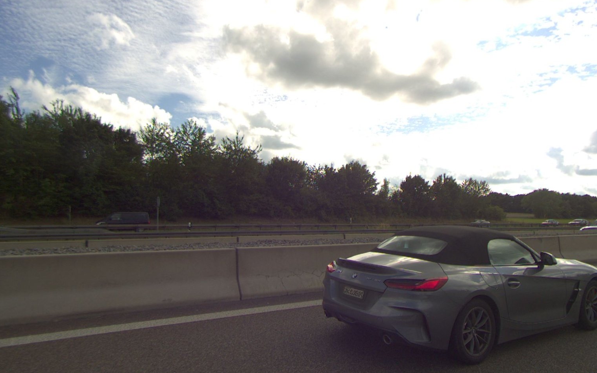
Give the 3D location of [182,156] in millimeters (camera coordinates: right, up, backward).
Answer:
(-14204, 3546, -47667)

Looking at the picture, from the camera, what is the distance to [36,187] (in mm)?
40093

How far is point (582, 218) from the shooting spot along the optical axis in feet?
207

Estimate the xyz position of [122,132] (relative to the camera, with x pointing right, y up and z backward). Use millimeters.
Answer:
(-21766, 6372, -48360)

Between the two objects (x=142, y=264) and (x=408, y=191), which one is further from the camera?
(x=408, y=191)

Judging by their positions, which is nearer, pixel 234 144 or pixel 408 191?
pixel 234 144

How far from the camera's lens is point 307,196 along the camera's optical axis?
184 ft

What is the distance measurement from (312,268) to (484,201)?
81.6m

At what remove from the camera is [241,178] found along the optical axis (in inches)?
2023

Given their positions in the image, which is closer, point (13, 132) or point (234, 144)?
point (13, 132)

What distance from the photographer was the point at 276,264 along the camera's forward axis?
302 centimetres

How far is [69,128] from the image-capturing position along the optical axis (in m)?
44.2

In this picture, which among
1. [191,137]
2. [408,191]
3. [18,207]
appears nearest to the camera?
[18,207]

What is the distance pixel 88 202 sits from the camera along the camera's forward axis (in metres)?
41.8

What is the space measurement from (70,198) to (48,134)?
23.0 feet

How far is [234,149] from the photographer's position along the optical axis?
171 ft

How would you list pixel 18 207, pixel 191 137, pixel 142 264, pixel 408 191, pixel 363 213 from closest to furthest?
pixel 142 264
pixel 18 207
pixel 191 137
pixel 363 213
pixel 408 191

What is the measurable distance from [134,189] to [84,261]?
137 ft

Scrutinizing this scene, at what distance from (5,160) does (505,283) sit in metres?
50.5

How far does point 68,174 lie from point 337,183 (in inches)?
1431

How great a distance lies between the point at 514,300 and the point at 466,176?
264 ft

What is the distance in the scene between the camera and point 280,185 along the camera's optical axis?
55.3 m

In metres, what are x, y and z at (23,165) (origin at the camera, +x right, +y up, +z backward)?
(-28.46, 2.09, -40.26)
